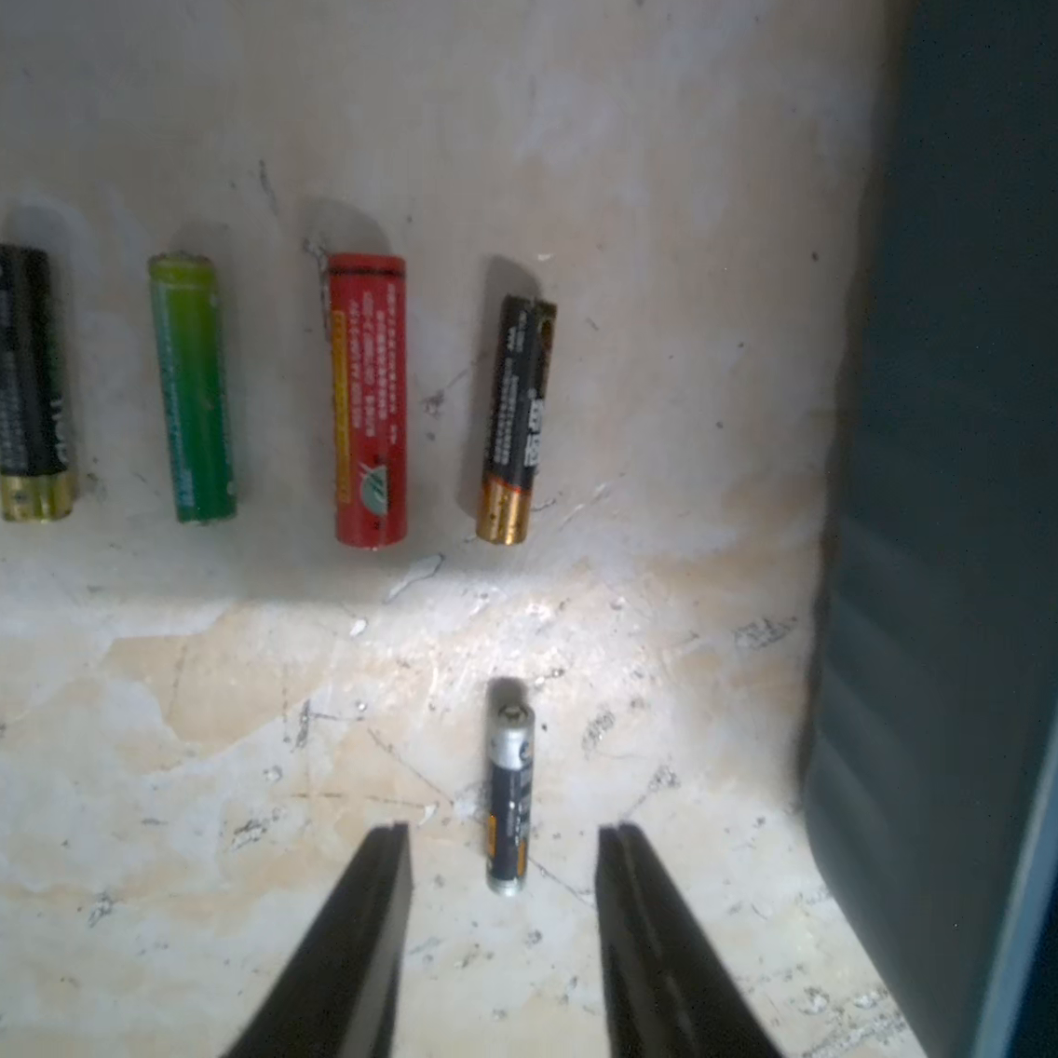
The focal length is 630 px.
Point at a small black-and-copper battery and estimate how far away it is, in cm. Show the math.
Pixel: (517, 418)
Opposite edges: (501, 543), (530, 298)
Span in pixels = √((530 - 501)² + (543 - 298)²) = 247 px
Real span ≈ 4.2 cm
Distance = focal length · real span / span in pixels = 630 · 4.2 / 247 = 10.7 cm
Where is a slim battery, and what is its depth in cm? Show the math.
Pixel: (510, 781)
Opposite edges: (506, 894), (511, 702)
Span in pixels = √((511 - 506)² + (894 - 702)²) = 192 px
Real span ≈ 4.4 cm
Distance = focal length · real span / span in pixels = 630 · 4.4 / 192 = 14.4 cm
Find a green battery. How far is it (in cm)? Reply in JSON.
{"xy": [194, 390], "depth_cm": 10.6}
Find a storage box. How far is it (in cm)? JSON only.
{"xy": [1051, 426], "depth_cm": 7.5}
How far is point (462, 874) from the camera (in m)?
0.15
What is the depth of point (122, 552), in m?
0.12
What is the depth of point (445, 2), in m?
0.10
